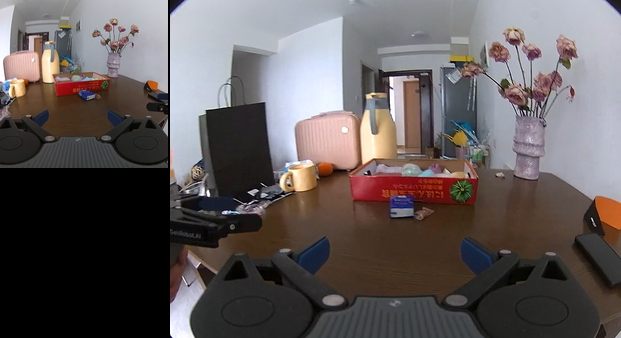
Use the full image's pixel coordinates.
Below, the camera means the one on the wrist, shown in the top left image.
true distance point (115, 119) to point (60, 8)	3.790 m
depth of the desk @ (79, 103)	0.428 m
camera range to point (115, 119)	0.108 m
